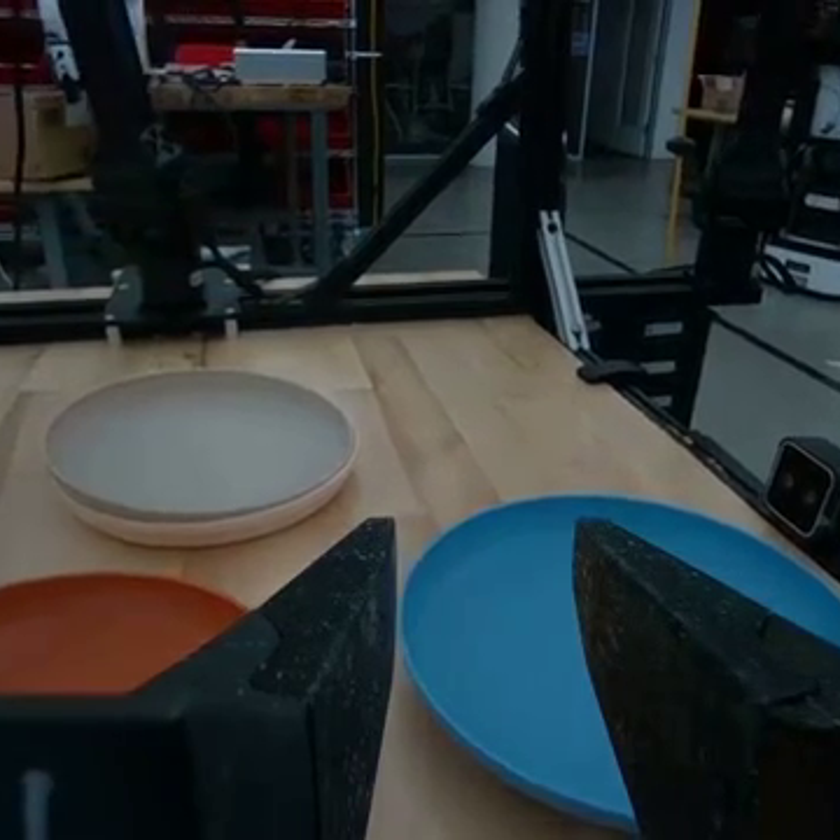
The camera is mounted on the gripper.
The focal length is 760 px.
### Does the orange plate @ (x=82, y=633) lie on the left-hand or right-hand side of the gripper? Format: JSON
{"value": "left"}

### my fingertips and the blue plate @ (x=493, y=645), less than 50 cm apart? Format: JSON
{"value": true}

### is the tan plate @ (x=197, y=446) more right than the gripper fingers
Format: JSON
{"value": false}

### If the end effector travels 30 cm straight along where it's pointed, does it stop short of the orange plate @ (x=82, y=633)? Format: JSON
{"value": false}

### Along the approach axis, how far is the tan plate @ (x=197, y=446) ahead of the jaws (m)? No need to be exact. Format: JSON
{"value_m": 0.38}

